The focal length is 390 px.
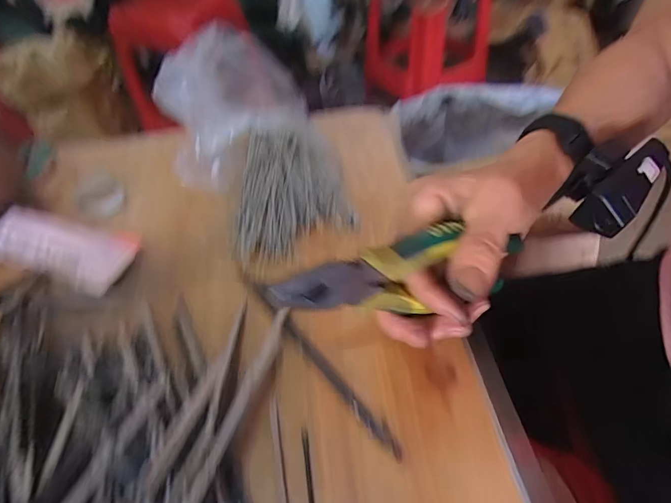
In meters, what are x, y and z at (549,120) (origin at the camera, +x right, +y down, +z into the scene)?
(0.146, -0.089, 0.267)

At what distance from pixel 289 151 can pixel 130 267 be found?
17.1cm

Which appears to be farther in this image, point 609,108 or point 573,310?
point 573,310

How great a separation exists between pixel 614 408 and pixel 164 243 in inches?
17.12

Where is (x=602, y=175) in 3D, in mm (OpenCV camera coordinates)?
(169, -48, 243)

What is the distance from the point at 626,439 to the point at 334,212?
0.34 meters

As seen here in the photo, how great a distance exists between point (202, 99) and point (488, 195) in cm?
31.5

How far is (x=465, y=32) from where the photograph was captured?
154.6 cm

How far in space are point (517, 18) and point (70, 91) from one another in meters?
1.76

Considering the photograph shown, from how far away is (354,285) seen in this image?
0.577 ft

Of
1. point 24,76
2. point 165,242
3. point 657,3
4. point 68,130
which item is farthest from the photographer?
point 68,130

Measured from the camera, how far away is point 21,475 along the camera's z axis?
184mm

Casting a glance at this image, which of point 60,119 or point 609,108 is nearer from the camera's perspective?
point 609,108

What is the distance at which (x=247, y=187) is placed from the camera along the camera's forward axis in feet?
1.19

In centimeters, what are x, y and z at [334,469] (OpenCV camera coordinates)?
(0.0, 12.8, 22.4)

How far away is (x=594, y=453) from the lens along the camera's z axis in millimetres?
348

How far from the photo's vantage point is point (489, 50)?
1735mm

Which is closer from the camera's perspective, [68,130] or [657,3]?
[657,3]

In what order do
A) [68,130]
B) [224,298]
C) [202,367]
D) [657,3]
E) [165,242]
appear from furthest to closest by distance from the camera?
[68,130] > [657,3] > [165,242] > [224,298] > [202,367]

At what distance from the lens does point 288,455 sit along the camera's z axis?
0.23 m

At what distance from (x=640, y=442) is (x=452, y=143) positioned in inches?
22.17

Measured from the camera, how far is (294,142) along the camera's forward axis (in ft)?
1.21

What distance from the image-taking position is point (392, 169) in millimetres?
381
